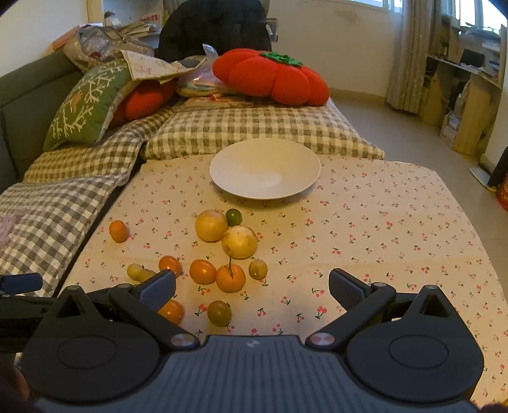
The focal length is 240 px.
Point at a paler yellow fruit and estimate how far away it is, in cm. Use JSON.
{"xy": [210, 225], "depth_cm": 35.3}
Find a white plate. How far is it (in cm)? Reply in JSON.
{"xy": [262, 168], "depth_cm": 49.4}
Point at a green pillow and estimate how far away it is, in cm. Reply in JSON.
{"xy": [87, 111], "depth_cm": 48.3}
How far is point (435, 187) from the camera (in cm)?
45.2
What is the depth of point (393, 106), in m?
1.909
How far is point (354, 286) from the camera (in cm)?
9.5
